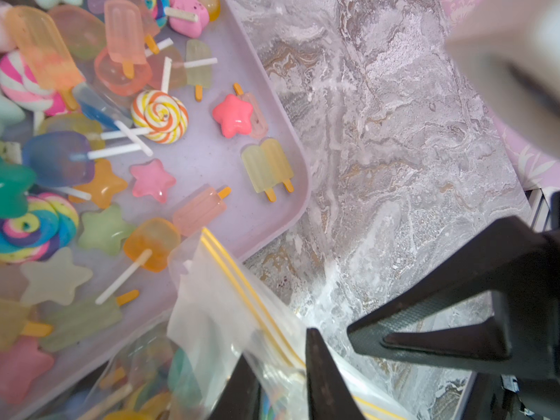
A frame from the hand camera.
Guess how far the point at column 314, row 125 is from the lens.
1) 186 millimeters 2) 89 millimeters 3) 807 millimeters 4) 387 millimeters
1) 186 millimeters
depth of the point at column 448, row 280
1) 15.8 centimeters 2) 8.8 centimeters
2) 8.8 centimeters
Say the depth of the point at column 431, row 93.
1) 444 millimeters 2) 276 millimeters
2) 276 millimeters
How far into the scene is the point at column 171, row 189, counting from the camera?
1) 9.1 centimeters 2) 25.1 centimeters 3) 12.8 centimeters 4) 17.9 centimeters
3) 12.8 centimeters
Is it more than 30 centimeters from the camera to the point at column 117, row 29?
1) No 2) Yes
1) No
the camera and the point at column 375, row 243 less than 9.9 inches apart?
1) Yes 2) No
1) Yes
